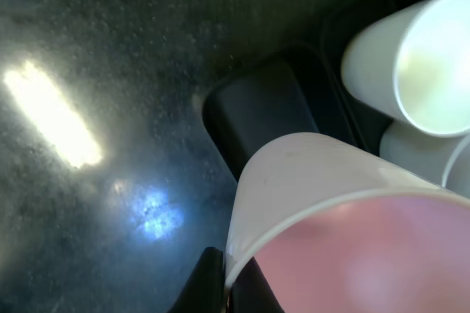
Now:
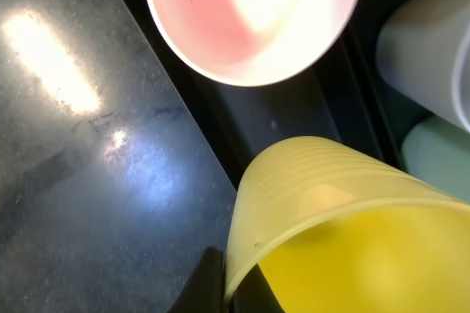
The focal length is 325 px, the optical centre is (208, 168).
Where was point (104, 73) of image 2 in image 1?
[172, 169]
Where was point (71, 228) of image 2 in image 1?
[135, 292]
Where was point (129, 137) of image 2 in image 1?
[188, 217]
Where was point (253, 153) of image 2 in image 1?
hidden
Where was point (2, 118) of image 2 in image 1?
[88, 205]
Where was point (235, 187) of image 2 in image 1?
hidden
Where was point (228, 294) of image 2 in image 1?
on the gripper
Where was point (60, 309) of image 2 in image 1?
out of view
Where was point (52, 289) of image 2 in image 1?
out of view
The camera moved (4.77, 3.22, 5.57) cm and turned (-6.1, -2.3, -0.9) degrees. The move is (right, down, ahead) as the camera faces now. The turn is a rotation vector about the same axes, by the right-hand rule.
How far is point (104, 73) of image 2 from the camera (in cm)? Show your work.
In image 1: (172, 169)
Lens distortion: small
With the camera's turn undone = (172, 169) rotated by (6.1, 2.3, 0.9) degrees = (185, 134)
Parallax in x = 185 - 104 = 81 px
Pixels from centre = 185 - 208 = -23 px
Depth = (focal length * move right - pixels from centre * move ahead) / parallax = (325 * 4.77 - (-23) * 5.57) / 81 = (1550.25 - (-128.11)) / 81 = 1678.36 / 81 = 20.7 cm
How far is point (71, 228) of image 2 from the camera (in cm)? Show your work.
In image 1: (135, 292)
Lens distortion: small
With the camera's turn undone = (135, 292) rotated by (6.1, 2.3, 0.9) degrees = (149, 252)
Parallax in x = 149 - 71 = 78 px
Pixels from centre = 149 - 208 = -59 px
Depth = (focal length * move right - pixels from centre * move ahead) / parallax = (325 * 4.77 - (-59) * 5.57) / 78 = (1550.25 - (-328.63)) / 78 = 1878.88 / 78 = 24.1 cm
